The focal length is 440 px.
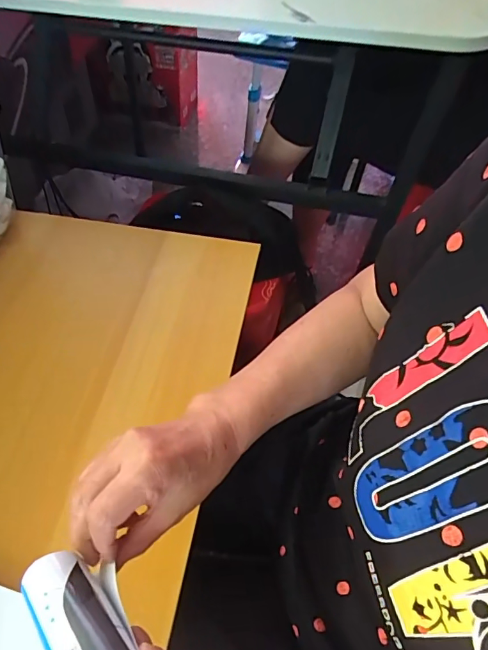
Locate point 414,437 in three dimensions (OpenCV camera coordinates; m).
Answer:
(0.089, 0.062, 0.240)

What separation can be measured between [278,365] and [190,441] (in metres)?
0.110

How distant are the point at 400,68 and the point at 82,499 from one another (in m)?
0.695

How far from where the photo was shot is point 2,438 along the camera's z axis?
387 mm

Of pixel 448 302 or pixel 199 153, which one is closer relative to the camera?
pixel 448 302

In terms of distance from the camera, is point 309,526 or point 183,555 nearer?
point 183,555

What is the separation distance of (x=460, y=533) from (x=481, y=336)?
0.312 feet

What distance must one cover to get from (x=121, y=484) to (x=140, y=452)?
0.84 inches

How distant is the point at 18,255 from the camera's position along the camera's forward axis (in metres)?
0.543

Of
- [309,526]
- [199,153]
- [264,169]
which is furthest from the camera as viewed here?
[199,153]

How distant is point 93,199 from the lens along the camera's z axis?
1.249 metres

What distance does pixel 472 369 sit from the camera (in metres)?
0.229

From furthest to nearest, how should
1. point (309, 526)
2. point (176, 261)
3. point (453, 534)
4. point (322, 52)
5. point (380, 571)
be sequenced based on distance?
point (322, 52)
point (176, 261)
point (309, 526)
point (380, 571)
point (453, 534)

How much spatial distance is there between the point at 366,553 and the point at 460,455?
0.091 metres

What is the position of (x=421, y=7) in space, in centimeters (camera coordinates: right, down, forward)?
(20.8, -37.5, 61.8)

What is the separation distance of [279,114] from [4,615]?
1.008 metres

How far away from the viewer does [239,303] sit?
0.553 meters

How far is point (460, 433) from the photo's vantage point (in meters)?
0.219

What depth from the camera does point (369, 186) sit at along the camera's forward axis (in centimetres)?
175.6

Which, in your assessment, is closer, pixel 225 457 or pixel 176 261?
pixel 225 457

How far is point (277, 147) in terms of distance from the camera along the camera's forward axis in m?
1.006

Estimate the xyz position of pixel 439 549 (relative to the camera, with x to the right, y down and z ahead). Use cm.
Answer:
(9.4, 11.1, 21.5)

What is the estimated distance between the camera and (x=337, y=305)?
0.421m
